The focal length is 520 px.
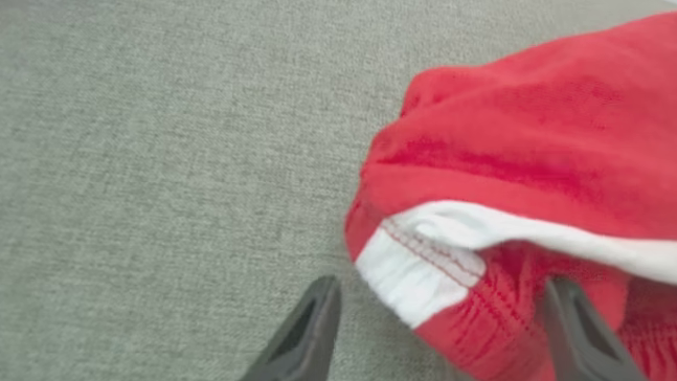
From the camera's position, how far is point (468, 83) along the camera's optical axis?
0.109 m

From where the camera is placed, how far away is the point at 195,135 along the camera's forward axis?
0.154m

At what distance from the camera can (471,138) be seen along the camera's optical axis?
97mm

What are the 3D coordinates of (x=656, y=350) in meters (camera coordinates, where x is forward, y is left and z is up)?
(0.109, -0.076, -0.038)

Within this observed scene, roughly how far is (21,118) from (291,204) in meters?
0.073

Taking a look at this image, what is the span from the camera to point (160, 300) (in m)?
0.120

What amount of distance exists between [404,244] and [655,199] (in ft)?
0.175

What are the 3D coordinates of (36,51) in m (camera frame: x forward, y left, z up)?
(0.169, 0.088, 0.040)

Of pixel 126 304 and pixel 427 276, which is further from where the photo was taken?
pixel 126 304

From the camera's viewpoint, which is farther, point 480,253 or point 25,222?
point 25,222

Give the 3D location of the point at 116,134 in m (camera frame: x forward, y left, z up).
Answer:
(0.150, 0.058, 0.014)

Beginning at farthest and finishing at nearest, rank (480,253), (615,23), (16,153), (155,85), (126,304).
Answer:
(615,23)
(155,85)
(16,153)
(126,304)
(480,253)

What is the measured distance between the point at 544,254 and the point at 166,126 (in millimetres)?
109

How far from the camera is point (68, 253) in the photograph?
126 millimetres

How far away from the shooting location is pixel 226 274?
12.6 centimetres

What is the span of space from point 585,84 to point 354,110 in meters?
0.079

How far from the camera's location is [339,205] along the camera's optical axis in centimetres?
14.4

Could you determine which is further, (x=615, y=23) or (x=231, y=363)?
(x=615, y=23)

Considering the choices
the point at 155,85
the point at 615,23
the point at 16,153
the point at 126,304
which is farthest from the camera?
the point at 615,23

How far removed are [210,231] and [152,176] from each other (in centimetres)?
2.3

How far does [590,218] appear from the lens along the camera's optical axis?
9.3 cm

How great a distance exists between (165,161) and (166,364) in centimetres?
5.7

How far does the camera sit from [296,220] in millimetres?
139
